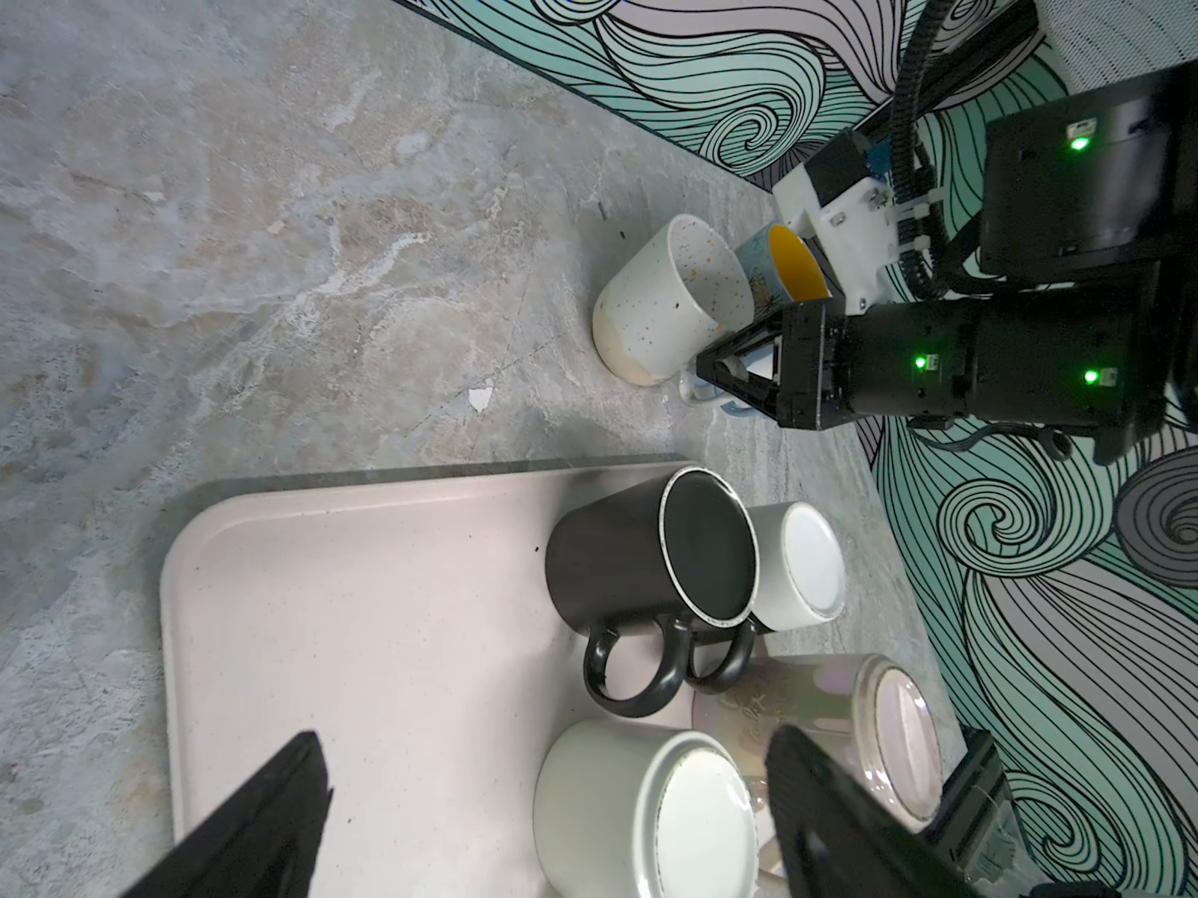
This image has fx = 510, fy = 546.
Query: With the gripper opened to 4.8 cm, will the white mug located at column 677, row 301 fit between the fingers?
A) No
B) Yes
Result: A
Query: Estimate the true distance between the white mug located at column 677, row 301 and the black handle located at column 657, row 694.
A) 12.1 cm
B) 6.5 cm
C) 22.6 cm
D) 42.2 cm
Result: C
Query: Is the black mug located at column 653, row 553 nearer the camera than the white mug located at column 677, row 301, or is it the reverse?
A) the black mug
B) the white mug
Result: A
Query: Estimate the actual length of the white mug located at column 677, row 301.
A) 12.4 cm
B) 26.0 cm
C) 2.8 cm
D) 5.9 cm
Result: A
